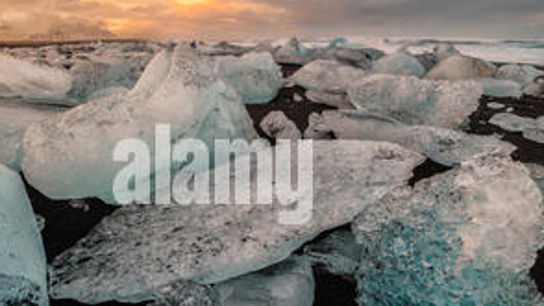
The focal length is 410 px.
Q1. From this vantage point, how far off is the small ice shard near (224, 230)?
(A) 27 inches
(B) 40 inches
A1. B

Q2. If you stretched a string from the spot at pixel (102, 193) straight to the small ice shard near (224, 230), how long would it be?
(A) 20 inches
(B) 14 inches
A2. A

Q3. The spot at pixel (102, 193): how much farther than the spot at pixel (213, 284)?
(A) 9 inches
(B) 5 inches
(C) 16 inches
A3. C

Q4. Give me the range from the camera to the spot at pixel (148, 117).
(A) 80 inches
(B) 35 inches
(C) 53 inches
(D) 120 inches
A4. C

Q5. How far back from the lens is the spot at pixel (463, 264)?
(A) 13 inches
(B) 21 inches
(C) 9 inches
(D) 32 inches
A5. D

